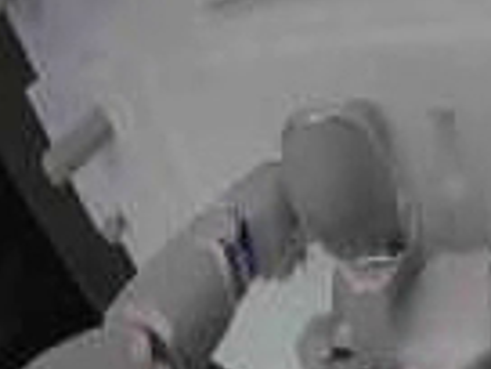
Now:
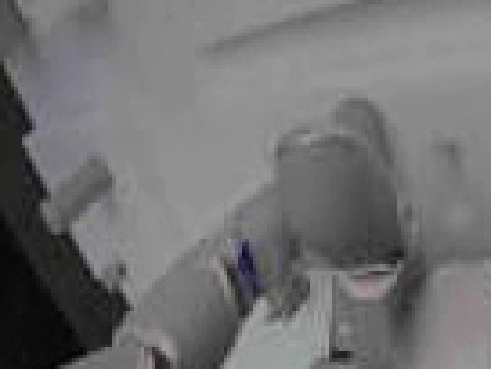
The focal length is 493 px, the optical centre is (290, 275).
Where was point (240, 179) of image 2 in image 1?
[239, 136]
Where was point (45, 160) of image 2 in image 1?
[47, 110]
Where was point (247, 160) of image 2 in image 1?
[246, 118]
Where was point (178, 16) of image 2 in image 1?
out of view
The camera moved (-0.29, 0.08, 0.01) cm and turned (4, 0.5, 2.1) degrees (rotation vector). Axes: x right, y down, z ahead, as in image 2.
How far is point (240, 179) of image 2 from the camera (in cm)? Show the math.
Same point in image 1: (239, 136)
Lens distortion: too large to triangulate
Depth ≈ 18.5 cm
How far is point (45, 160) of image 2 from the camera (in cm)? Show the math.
Same point in image 1: (47, 110)
Lens distortion: too large to triangulate
Depth ≈ 30.0 cm
